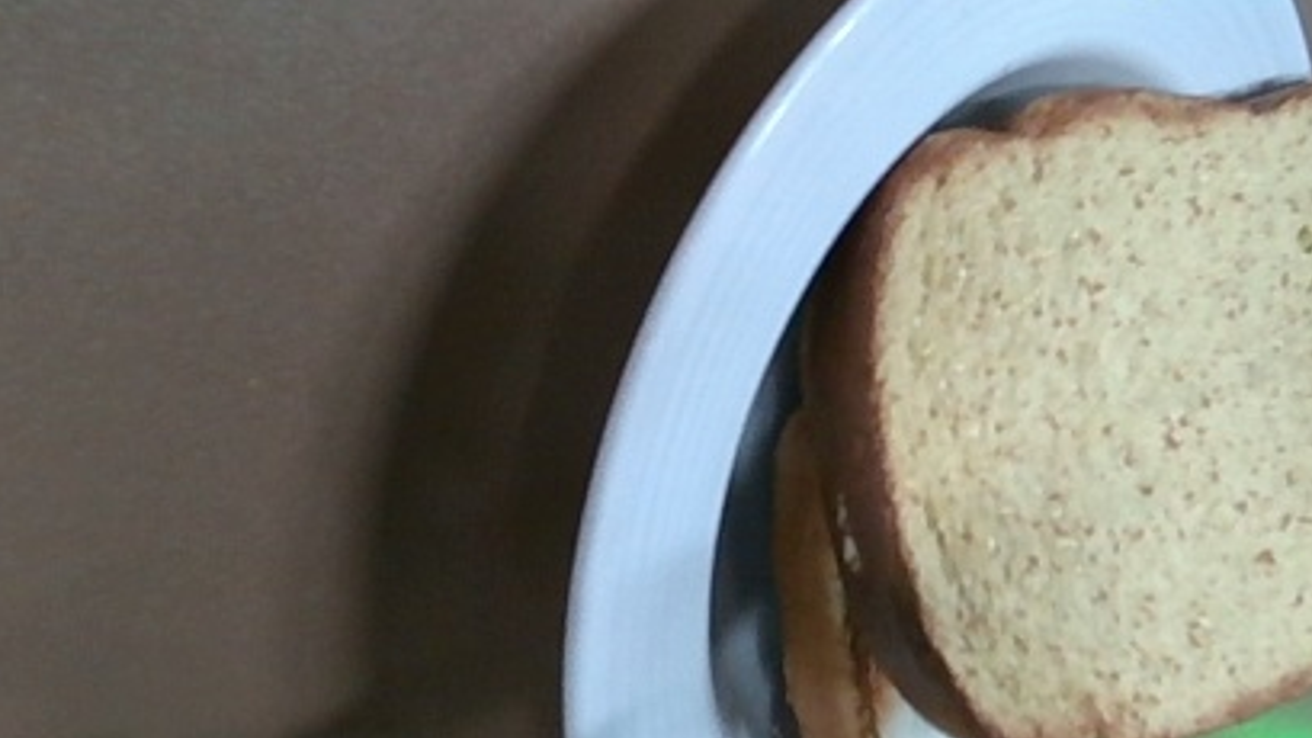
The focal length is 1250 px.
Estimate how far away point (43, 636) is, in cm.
15.0
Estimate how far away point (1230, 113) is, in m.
0.225
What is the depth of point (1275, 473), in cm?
22.6
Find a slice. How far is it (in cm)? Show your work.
Location: (1121, 380)
Endpoints: (1074, 96), (1179, 735)
Span in pixels = sqrt((1179 - 1074)**2 + (735 - 96)**2) = 648 px
True span ~ 10.8 cm
Depth = focal length * true span / span in pixels = 1250 * 10.8 / 648 = 20.8 cm
